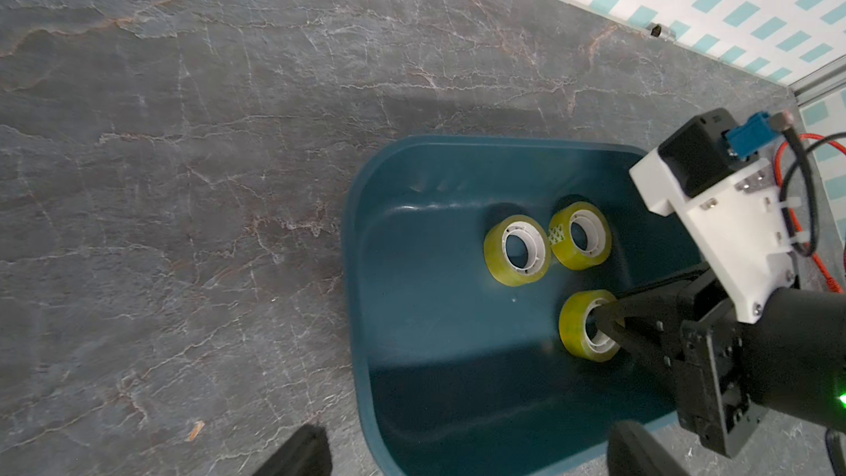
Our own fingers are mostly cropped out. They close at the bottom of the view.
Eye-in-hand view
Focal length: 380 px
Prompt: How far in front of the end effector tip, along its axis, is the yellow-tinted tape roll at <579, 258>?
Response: About 184 mm

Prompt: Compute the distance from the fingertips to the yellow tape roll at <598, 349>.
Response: About 201 mm

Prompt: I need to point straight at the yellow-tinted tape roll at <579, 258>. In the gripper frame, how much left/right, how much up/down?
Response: Right 89 mm and down 54 mm

